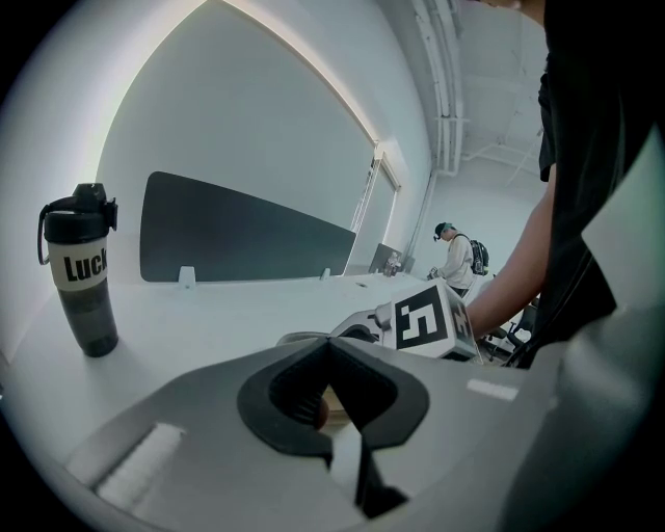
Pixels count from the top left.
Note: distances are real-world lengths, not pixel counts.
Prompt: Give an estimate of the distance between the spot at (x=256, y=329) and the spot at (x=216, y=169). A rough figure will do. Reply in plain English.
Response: Straight-line distance, the spot at (x=256, y=329) to the spot at (x=216, y=169): 49 cm.

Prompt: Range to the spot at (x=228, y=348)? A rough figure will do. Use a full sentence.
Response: The picture puts the spot at (x=228, y=348) at a depth of 21 cm.

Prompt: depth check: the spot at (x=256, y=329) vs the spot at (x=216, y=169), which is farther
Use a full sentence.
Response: Out of the spot at (x=256, y=329) and the spot at (x=216, y=169), the one further from the camera is the spot at (x=216, y=169).

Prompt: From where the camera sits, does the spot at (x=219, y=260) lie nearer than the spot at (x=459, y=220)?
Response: Yep.

